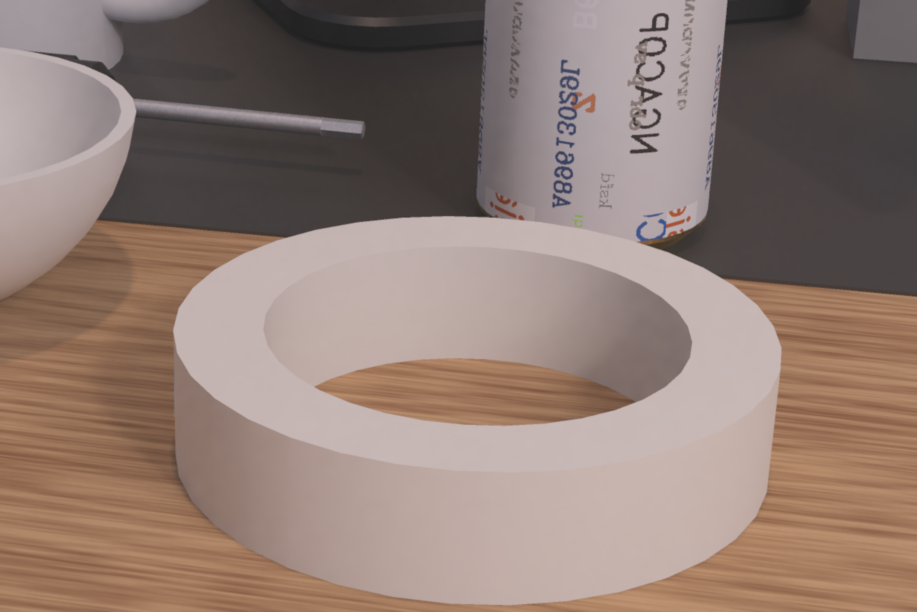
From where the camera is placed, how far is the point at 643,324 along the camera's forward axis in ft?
1.32

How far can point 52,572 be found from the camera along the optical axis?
344 millimetres

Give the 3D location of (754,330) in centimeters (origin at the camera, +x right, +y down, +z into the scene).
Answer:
(5.3, 0.4, 38.3)

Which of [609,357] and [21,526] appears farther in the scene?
[609,357]

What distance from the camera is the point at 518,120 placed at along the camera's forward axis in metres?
0.46

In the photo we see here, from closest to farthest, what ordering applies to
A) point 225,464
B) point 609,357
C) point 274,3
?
point 225,464 < point 609,357 < point 274,3

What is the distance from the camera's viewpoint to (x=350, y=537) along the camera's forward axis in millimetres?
339

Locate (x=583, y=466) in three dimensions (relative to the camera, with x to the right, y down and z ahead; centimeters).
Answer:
(2.0, 2.5, 33.3)

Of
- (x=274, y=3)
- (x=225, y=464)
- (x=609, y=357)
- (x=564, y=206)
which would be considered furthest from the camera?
(x=274, y=3)

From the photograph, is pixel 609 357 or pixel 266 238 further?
pixel 266 238

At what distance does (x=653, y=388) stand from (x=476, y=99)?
18.4cm

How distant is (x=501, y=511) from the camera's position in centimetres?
33.3

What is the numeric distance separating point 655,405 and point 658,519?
20 millimetres

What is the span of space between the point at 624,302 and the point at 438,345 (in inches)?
1.58

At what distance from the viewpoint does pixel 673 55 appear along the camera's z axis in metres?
0.45

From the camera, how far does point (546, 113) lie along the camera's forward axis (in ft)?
1.50

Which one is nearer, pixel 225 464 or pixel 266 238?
pixel 225 464

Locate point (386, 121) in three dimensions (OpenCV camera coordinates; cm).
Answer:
(-1.9, -4.8, 55.0)

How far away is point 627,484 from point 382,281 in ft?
0.30

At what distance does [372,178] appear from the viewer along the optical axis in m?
0.51

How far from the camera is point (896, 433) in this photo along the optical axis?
401mm

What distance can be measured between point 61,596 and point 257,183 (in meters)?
0.18

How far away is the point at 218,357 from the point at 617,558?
0.08 m
